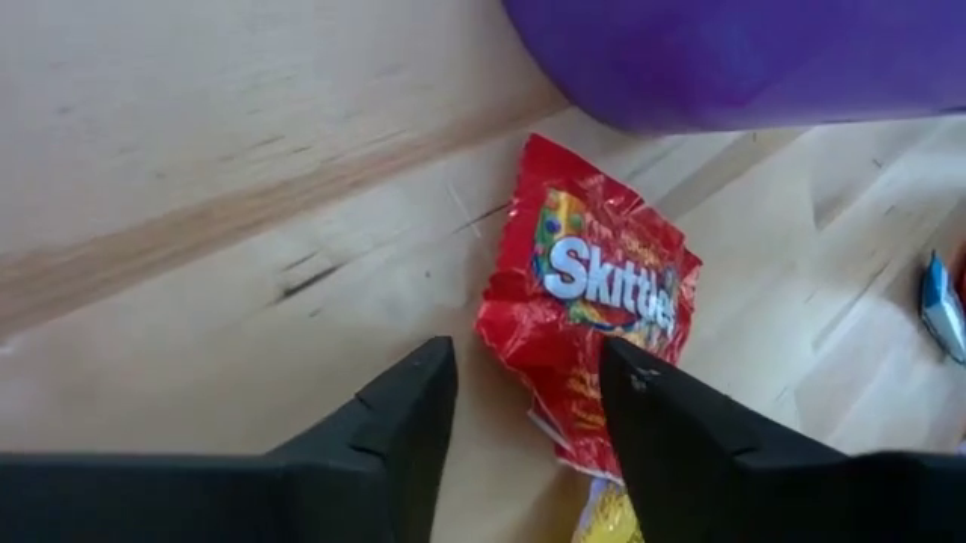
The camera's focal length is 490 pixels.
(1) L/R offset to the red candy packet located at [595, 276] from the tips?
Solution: Right: 1.5 cm
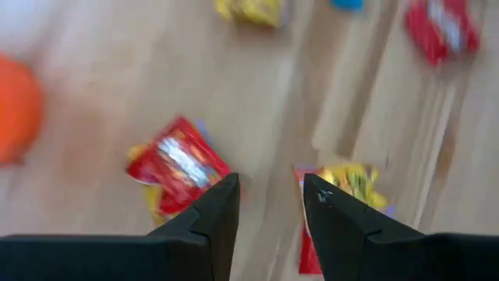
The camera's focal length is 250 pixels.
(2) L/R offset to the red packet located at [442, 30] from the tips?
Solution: Right: 18.6 cm
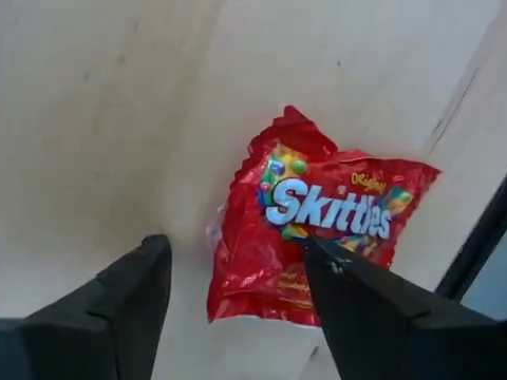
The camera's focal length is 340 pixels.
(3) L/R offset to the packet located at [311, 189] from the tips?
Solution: Right: 1.8 cm
